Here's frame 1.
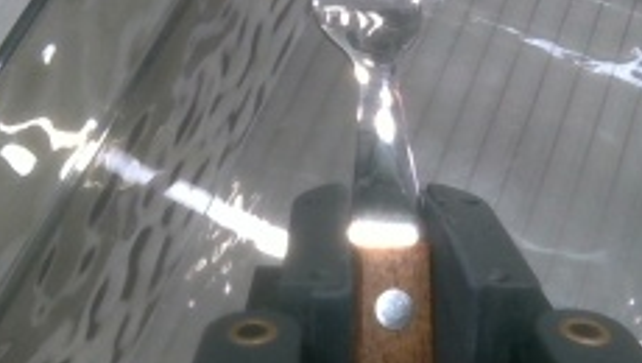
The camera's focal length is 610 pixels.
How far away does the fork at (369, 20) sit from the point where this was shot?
About 3.9 inches

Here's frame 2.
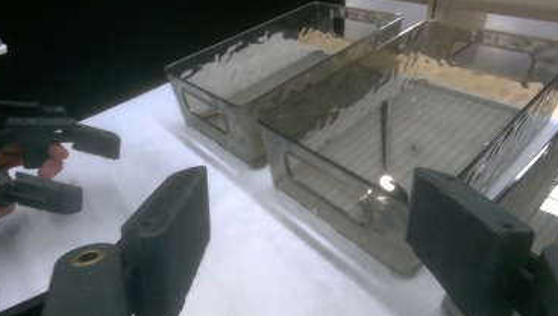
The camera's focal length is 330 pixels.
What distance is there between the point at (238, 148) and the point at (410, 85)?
About 9.4 inches

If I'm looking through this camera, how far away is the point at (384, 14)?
About 17.0 inches

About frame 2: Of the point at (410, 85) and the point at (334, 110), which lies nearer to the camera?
The point at (334, 110)

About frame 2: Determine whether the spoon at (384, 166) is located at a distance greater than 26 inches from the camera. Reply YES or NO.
NO

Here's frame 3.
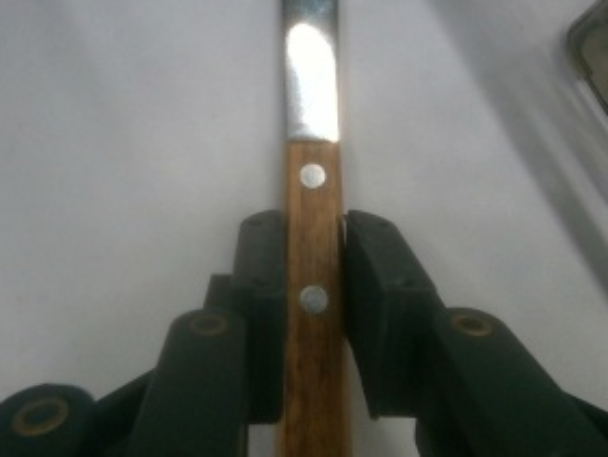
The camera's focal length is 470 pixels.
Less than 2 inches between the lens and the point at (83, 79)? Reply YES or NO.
NO

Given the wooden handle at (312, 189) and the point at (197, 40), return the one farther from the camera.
The point at (197, 40)

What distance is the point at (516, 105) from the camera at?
About 4.9 inches

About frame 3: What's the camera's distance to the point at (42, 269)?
About 4.2 inches

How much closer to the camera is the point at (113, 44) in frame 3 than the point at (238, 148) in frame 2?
8.8 inches

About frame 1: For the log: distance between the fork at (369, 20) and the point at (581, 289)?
About 4.7 inches

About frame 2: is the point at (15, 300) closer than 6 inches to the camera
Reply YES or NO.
NO

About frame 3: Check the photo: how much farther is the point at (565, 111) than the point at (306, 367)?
About 1.7 inches

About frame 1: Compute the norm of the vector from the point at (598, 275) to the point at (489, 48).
About 3.2 inches

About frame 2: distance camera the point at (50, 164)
About 11.9 inches

